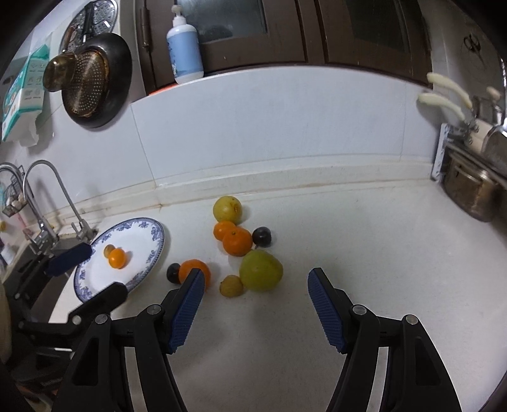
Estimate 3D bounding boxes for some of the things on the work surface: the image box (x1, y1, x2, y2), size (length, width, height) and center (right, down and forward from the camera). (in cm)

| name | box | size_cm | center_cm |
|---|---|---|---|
| green round fruit | [239, 249, 283, 292] | [4.1, 3.4, 4.7] | [0.9, 7.9, 20.2] |
| green round fruit | [219, 275, 244, 298] | [2.5, 1.9, 2.4] | [-2.4, 9.5, 20.8] |

